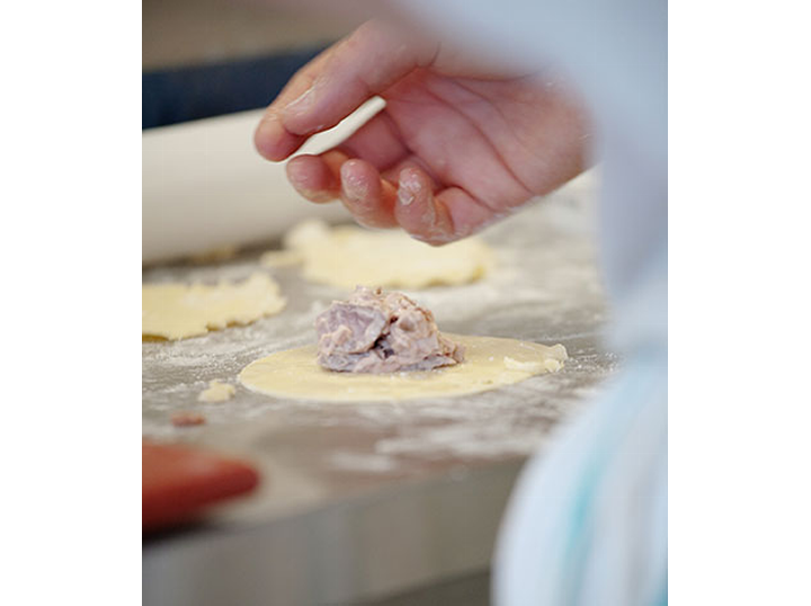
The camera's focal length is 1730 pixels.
Measured from the camera, the red object at pixel column 186, row 482 is 0.558 meters away.
Straight-line distance, the red object at pixel column 186, row 482 to point column 451, row 123: 0.277 meters.
The camera sees the small dough piece at pixel column 401, row 384 at a depth of 0.683 meters.
The distance between the lens and point column 177, row 514 is 0.553 meters.
distance from point column 623, row 409 to the small dough piece at pixel column 401, row 384 is roughly 0.127 meters
The distance from the camera to point column 451, row 123 comes out to 0.780 meters.
Point column 536, row 480 appears at a camera distance of 0.576 meters.
In this image, the depth of point column 623, row 409 is roughly 0.581 meters.
